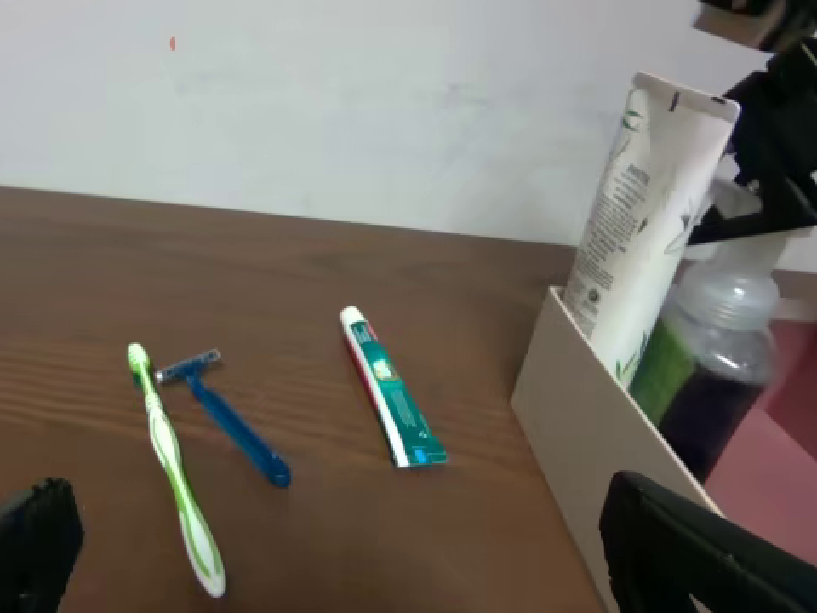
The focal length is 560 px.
the white leaf-printed tube at (647, 188) left or right of hand: right
remaining end effector advance to the white leaf-printed tube at (647, 188): 18.5 cm
the bottle at (714, 339) forward offset from the gripper tips along the gripper's axis: 16.4 cm
the white leaf-printed tube at (647, 188) vertical alignment error from the tool axis, hand camera: 0.9 cm up
left/right shift for the bottle at (714, 339): 19.0 cm to the right
